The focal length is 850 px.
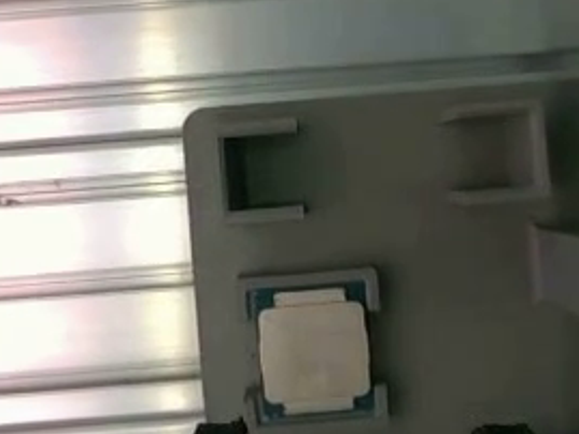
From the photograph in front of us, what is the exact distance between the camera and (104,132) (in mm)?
360

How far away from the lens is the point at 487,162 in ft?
1.161

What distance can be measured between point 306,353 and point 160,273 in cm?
7.1

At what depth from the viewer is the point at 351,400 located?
0.349 metres

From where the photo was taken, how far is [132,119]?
359mm

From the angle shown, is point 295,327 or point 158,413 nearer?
point 295,327

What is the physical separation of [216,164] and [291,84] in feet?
0.202

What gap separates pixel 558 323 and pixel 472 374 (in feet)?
0.138

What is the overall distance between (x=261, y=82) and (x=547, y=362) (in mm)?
168

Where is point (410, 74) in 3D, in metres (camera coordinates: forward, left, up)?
(0.359, -0.051, 0.061)

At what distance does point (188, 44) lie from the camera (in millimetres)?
357

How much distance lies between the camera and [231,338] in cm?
35.8

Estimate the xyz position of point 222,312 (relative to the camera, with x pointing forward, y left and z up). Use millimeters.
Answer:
(358, 27, -39)

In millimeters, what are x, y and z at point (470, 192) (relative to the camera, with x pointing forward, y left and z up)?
(327, -70, 10)

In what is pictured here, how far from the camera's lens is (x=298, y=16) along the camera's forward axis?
1.167 ft

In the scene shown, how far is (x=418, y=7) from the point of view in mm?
355

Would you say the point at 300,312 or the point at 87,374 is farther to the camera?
the point at 87,374

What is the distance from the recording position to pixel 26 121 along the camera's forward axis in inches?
14.17

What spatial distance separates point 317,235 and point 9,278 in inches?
5.18

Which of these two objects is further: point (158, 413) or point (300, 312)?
point (158, 413)

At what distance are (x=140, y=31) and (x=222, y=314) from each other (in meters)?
0.124
